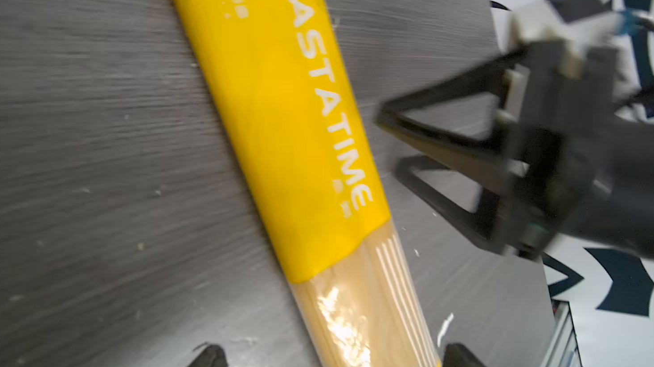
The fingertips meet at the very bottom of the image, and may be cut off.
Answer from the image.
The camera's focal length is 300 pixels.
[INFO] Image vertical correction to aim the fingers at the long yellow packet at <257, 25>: up
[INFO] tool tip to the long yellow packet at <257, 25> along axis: 10 centimeters
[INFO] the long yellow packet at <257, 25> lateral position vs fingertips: 3 centimeters to the left
